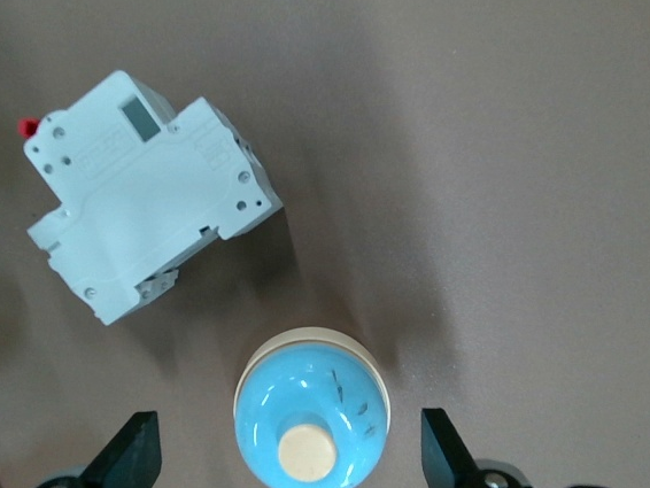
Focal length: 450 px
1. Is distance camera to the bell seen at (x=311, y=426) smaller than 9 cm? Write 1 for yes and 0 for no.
0
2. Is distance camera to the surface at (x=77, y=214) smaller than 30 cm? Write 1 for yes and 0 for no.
1
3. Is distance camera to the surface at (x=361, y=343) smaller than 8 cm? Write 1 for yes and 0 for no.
0
